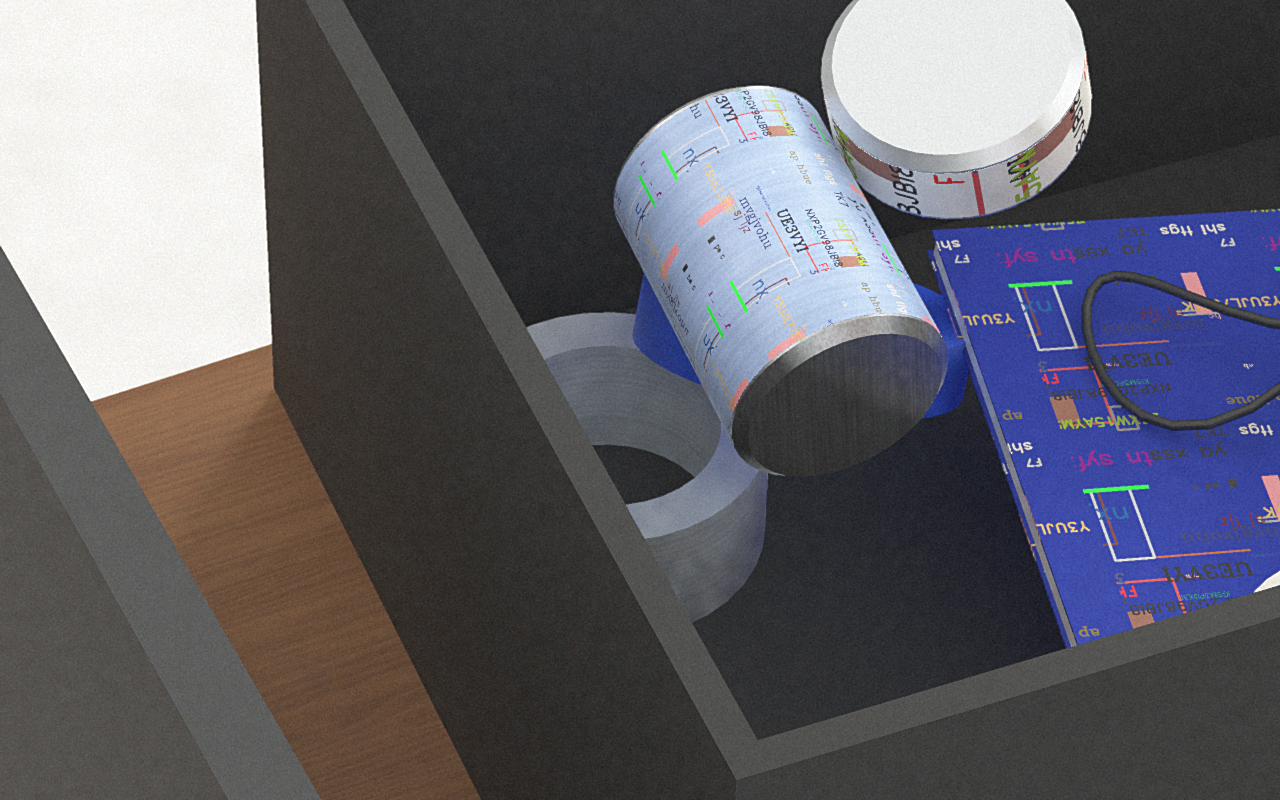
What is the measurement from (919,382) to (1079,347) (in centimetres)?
10.5

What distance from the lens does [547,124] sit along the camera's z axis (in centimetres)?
168.4

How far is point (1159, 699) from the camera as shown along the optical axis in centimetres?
136.9

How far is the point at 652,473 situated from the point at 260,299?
135.6 cm

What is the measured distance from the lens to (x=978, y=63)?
5.151ft

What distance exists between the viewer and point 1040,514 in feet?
5.170

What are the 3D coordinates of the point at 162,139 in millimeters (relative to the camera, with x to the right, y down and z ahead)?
(-305, -167, 3139)

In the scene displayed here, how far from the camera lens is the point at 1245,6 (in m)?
1.781

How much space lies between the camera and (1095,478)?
5.217ft

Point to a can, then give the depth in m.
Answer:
(779, 282), 1.526 m

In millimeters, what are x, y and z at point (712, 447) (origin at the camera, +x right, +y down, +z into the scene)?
(25, 16, 1678)

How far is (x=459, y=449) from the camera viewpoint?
4.948 ft

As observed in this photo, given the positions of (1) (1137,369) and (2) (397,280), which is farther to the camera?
(1) (1137,369)

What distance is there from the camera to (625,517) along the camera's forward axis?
138.7cm

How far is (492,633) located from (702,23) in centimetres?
26.1

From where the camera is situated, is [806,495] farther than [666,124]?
Yes

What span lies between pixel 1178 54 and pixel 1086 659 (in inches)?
18.91

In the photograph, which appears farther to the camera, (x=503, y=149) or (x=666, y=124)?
(x=503, y=149)
